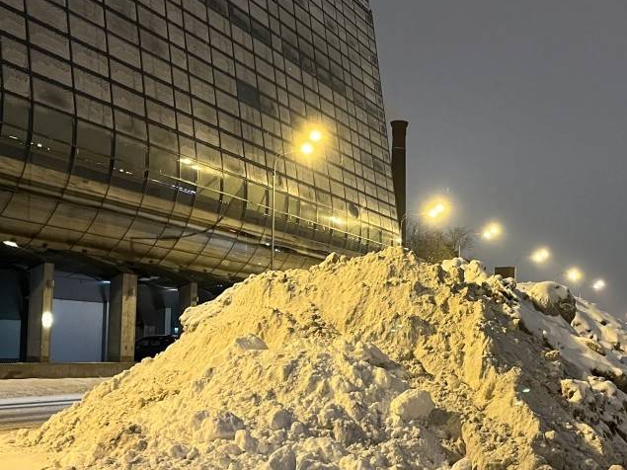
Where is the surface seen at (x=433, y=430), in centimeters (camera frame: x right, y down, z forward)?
(148, 242, 875)

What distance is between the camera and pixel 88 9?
36321 mm

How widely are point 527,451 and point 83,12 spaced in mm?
33258

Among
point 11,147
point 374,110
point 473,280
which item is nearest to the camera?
point 473,280

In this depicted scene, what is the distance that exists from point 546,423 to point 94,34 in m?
32.5

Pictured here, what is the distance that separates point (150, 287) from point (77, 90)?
46.4 feet

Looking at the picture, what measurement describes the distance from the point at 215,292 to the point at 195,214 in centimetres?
1035

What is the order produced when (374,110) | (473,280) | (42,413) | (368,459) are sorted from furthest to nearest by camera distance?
(374,110) → (42,413) → (473,280) → (368,459)

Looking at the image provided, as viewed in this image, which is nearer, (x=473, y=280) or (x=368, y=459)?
(x=368, y=459)

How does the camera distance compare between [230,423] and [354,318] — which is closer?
[230,423]

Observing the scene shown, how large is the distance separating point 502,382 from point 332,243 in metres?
40.6

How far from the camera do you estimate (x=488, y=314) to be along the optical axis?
460 inches

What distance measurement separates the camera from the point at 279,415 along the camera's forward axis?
8504 mm

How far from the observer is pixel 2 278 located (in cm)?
3723

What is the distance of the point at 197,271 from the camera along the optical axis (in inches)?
1693

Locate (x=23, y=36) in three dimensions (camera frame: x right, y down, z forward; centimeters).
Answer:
(-1185, -822, 3268)

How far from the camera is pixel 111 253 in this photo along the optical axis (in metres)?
38.1

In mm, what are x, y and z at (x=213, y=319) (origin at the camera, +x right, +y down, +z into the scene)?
(-1743, 1526, 13377)

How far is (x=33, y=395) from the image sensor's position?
25.2 m

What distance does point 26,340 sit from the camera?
3599cm

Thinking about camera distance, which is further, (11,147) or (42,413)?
(11,147)

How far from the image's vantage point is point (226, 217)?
136 feet

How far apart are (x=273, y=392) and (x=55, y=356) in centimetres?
3275
